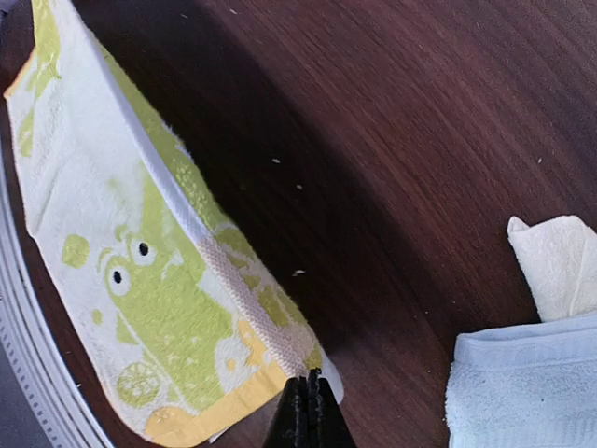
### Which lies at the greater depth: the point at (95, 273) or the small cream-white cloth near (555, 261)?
The point at (95, 273)

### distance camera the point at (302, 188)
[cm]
Around 18.2 cm

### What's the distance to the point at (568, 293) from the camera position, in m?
Around 0.131 m

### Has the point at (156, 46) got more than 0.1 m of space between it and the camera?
Yes

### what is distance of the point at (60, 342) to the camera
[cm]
Around 22.3 cm

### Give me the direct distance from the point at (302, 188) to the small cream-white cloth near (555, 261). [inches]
Around 6.0 in

